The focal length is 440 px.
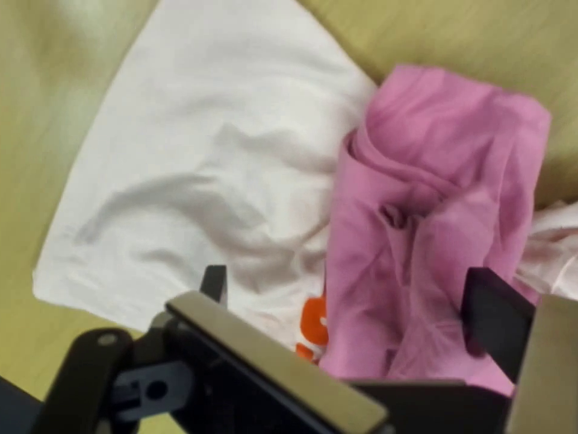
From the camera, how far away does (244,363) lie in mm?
89

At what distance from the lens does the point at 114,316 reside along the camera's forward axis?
325mm

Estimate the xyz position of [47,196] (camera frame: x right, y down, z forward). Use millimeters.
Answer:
(-166, -14, 295)

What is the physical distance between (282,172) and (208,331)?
18.0 cm

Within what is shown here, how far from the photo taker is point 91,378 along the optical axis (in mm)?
88

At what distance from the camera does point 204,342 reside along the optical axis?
0.099 metres

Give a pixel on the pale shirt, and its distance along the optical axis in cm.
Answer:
(213,169), 27.4 cm

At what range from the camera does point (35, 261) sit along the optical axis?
0.319 m

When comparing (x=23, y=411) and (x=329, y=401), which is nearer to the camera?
(x=329, y=401)

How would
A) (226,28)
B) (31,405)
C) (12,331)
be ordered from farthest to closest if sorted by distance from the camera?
1. (31,405)
2. (12,331)
3. (226,28)

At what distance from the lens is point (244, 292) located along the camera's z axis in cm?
31.0

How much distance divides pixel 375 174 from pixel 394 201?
0.017 metres

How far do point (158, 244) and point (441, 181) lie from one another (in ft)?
0.615

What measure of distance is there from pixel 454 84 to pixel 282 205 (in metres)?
0.119

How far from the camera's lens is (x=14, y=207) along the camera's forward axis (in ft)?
0.986

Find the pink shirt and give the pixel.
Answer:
(436, 229)

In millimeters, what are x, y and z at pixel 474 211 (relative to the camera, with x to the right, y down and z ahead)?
(79, -2, 194)

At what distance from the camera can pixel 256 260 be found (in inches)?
11.80

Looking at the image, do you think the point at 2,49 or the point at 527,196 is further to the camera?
the point at 2,49
